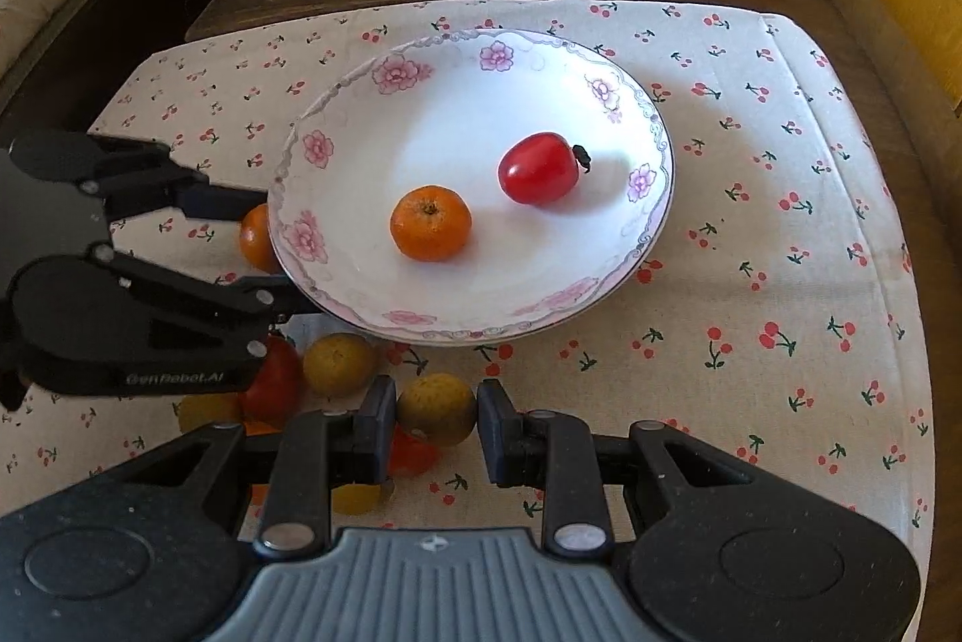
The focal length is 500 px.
[INFO] the small red tomato at (x=541, y=167) est. width: 4 cm
[INFO] spatial distance the small red tomato at (x=541, y=167) to the white floral plate at (x=437, y=110): 9 cm
[INFO] the white floral plate observed depth: 27 cm
